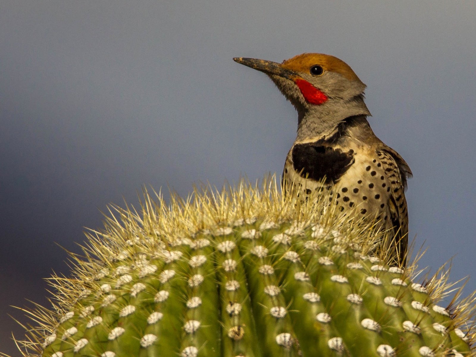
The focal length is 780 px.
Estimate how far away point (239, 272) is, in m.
0.288
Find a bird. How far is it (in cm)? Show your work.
Position in the image: (340, 144)
Edges: (289, 60), (406, 258)
Size in the image = sqrt((406 - 289)^2 + (258 - 60)^2) = 230 px
True size: about 12.9 cm
Depth = focal length * true size / size in the image = 780 * 12.9 / 230 = 43.7 cm
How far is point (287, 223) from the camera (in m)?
0.303
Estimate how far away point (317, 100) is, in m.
0.448
